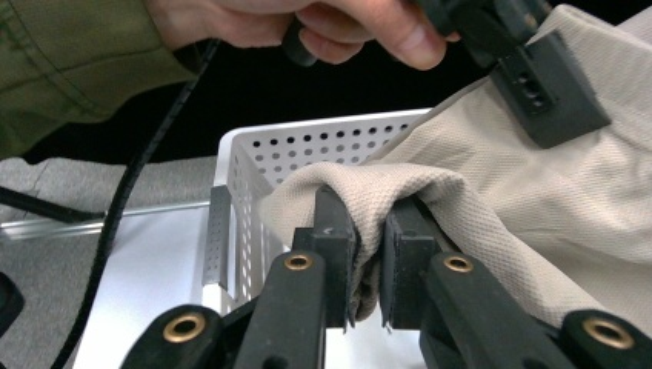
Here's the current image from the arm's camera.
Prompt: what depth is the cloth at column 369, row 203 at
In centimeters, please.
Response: 8.3 cm

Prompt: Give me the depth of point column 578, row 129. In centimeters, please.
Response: 9.6 cm

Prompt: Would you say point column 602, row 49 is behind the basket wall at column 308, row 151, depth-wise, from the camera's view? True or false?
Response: false

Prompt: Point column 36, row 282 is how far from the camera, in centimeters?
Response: 101.8 cm

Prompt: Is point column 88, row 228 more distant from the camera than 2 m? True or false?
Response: false

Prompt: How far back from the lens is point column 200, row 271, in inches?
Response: 11.4 in

